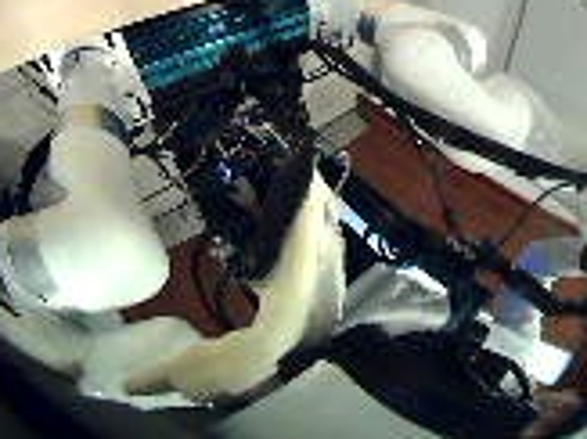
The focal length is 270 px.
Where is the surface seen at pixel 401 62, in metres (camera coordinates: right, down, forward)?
(0.112, -0.151, 0.240)

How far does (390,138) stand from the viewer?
1705 millimetres

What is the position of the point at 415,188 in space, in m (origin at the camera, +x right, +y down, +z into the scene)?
(0.662, -0.124, 1.532)

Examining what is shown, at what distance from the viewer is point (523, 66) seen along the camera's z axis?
31.45 inches

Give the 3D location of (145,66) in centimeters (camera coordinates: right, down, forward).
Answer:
(-23.9, -19.2, 37.2)

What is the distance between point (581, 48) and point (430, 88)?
1.025m

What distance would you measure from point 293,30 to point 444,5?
0.993 m

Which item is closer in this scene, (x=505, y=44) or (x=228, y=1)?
(x=228, y=1)

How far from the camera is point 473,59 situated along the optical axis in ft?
0.803

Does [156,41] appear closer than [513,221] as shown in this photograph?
Yes

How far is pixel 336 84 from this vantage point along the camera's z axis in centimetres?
153.3

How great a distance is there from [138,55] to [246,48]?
18.3 cm

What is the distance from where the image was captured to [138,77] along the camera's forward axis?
37.3 cm

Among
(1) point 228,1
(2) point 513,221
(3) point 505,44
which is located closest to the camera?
(1) point 228,1

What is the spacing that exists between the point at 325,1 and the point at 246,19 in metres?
0.151

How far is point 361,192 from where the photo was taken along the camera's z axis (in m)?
0.825

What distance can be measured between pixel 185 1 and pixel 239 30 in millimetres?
130

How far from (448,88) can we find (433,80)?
0.017 meters

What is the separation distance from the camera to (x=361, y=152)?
1.712 meters

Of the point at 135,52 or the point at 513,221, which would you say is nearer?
the point at 135,52

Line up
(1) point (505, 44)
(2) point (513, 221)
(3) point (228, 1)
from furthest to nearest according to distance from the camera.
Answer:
1. (2) point (513, 221)
2. (1) point (505, 44)
3. (3) point (228, 1)

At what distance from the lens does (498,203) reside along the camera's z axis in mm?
1345

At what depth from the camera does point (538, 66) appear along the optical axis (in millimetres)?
747
